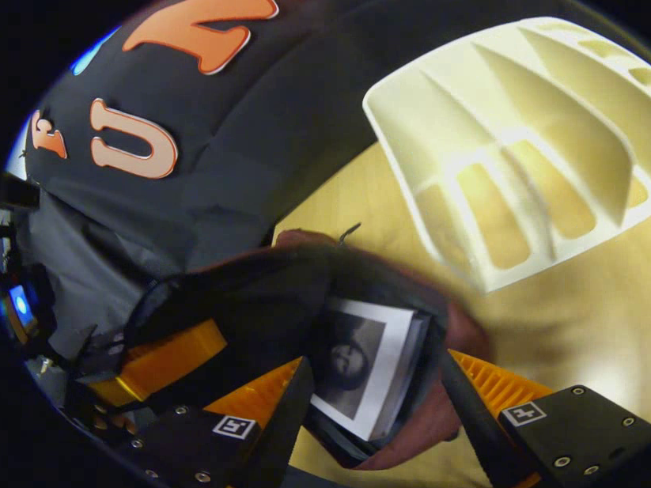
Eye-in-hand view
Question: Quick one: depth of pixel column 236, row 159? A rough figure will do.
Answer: Approx. 53 cm.

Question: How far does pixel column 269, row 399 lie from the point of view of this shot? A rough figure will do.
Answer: Approx. 10 cm.

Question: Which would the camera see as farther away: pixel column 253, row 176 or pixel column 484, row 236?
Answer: Pixel column 253, row 176.

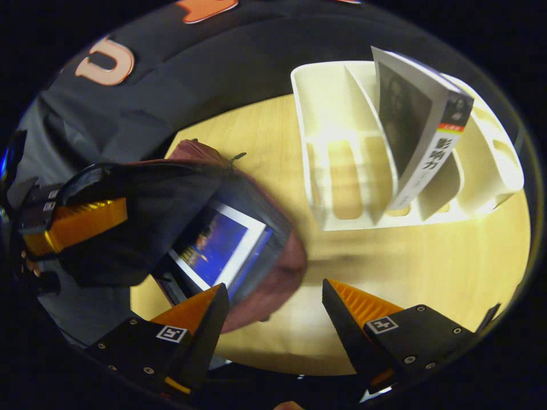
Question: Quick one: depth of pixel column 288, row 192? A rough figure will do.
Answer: Approx. 34 cm.

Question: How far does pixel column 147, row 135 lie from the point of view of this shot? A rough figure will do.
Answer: Approx. 57 cm.

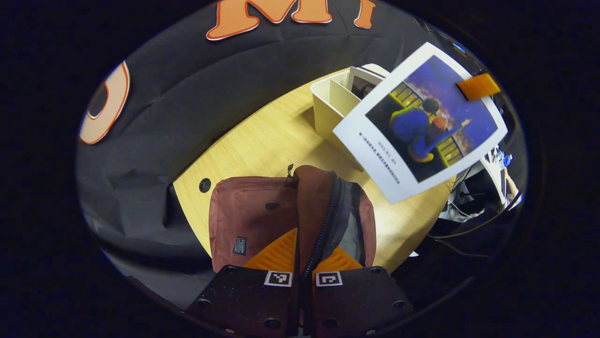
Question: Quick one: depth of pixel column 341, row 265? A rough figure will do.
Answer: Approx. 8 cm.

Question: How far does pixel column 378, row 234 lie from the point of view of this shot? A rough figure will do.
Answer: Approx. 35 cm.

